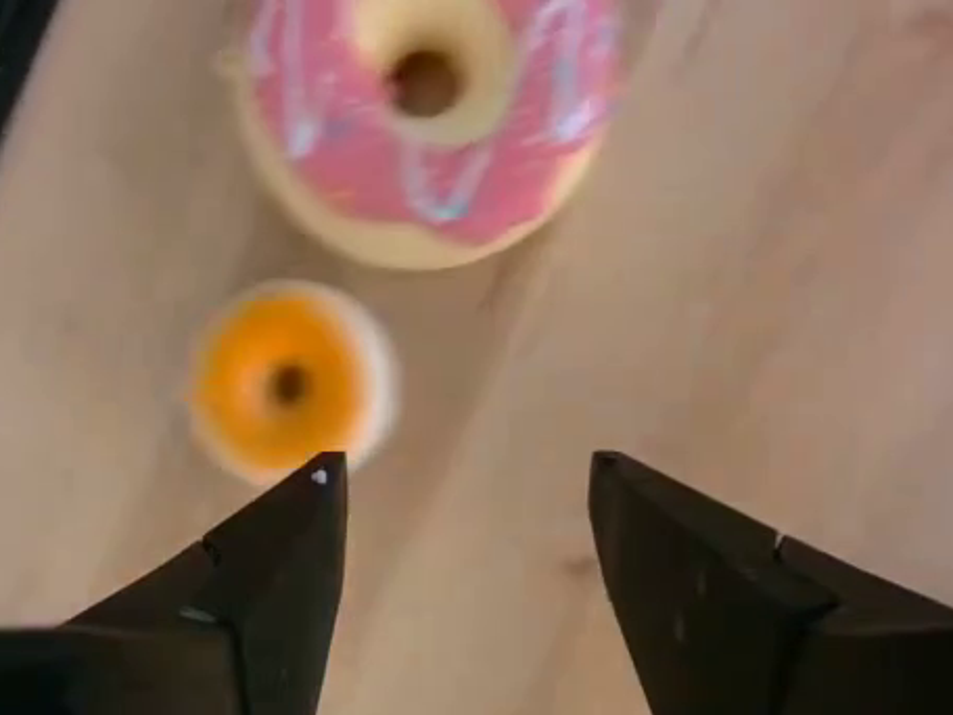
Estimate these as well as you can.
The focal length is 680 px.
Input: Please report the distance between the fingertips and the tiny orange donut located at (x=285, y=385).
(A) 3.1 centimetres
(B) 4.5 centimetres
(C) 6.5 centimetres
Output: C
